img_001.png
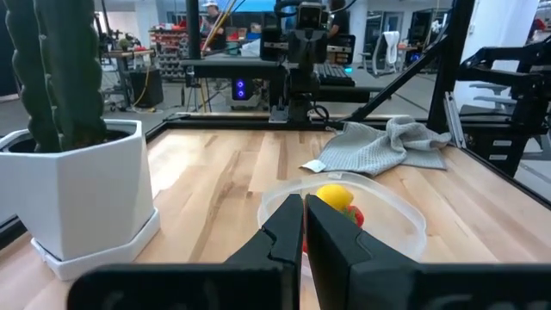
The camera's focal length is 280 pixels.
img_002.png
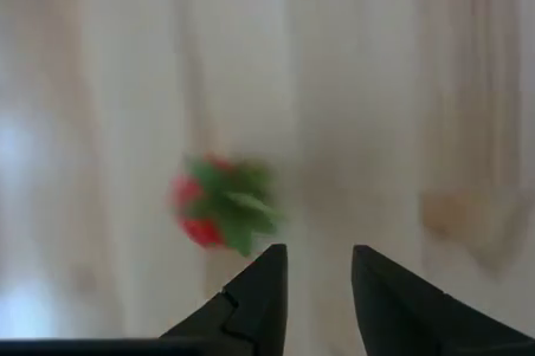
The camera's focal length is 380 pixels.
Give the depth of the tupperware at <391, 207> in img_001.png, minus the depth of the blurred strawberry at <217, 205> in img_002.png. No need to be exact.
21 cm

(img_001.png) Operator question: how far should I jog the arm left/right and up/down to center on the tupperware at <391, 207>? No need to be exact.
15 cm right, 15 cm down

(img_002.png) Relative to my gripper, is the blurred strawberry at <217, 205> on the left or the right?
Left

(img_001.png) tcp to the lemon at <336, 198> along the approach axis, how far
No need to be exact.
Around 23 cm

